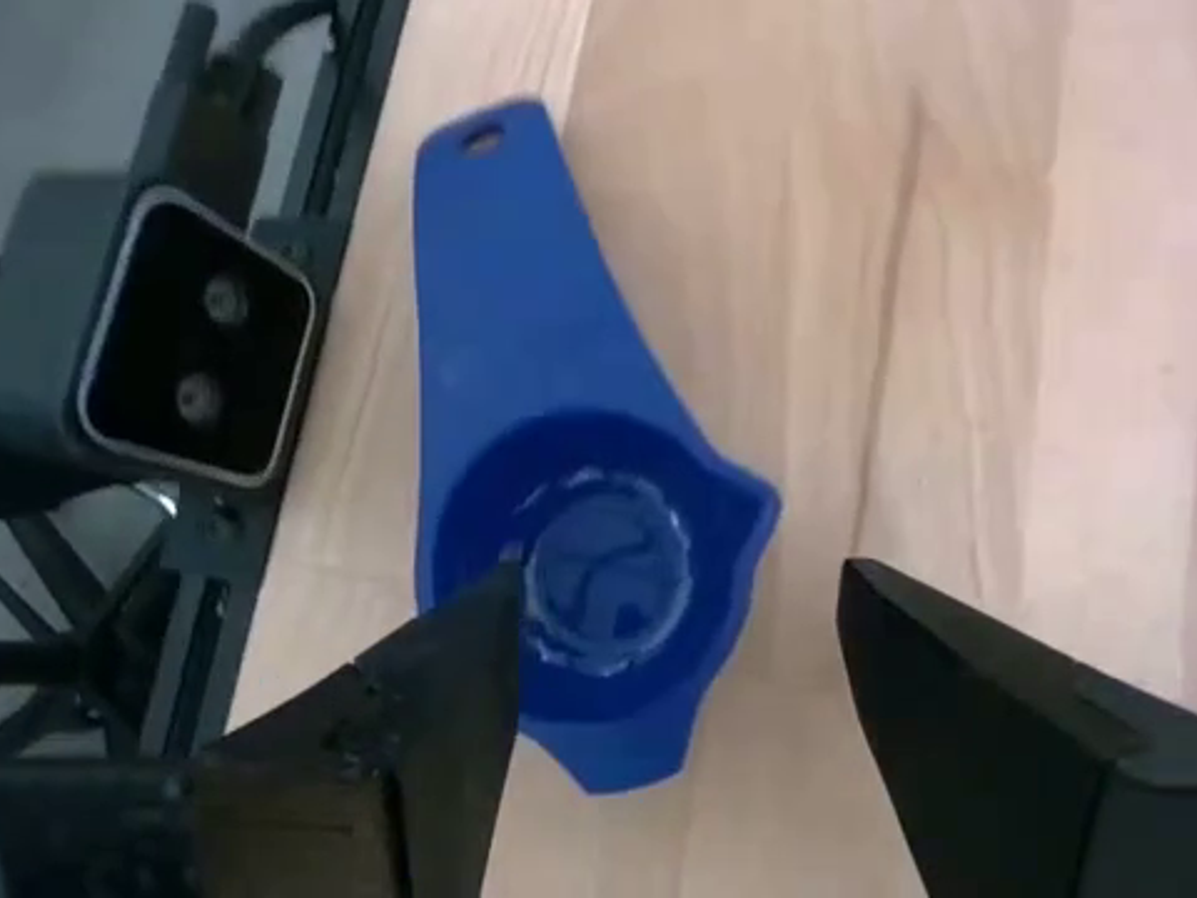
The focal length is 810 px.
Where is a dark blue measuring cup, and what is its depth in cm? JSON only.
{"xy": [579, 485], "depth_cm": 14.3}
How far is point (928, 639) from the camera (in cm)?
8.1
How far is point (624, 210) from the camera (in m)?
0.164
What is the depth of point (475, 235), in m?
0.152
